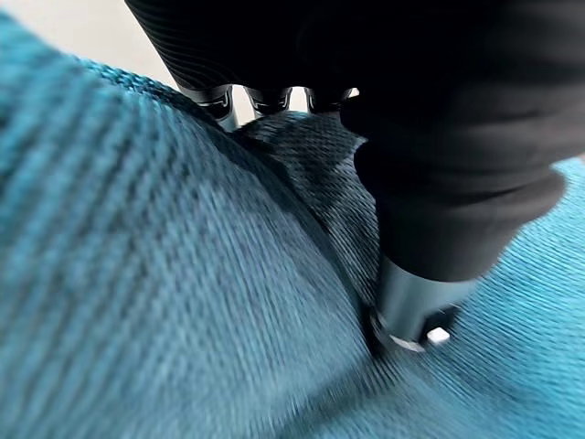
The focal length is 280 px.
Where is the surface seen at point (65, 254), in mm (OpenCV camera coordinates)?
(-39, 3, 48)

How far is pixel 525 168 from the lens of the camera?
1.97 inches

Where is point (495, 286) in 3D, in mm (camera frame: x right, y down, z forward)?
(60, 15, 87)

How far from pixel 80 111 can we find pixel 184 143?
1.9 cm

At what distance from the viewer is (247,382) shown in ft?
0.211

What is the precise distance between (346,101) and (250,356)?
63 mm

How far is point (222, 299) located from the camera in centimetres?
6.5

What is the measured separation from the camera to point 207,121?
75 mm

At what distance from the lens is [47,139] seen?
48mm

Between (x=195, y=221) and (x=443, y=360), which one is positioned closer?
(x=195, y=221)

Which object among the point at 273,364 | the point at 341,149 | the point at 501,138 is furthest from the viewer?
the point at 341,149

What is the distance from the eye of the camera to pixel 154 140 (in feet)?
0.205

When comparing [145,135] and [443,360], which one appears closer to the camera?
[145,135]

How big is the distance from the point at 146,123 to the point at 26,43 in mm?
23

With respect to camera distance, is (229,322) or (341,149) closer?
(229,322)

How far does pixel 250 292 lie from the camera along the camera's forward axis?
6.9 cm

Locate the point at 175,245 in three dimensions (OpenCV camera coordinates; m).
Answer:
(-0.026, 0.002, 0.061)

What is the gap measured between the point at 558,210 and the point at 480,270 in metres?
0.052

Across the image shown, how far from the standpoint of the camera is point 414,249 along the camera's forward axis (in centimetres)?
6.3

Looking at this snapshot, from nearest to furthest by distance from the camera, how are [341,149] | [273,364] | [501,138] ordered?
[501,138] < [273,364] < [341,149]

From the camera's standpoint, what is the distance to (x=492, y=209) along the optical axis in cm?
5.4

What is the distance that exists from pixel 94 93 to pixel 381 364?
0.302 feet

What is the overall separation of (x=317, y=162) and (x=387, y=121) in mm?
41
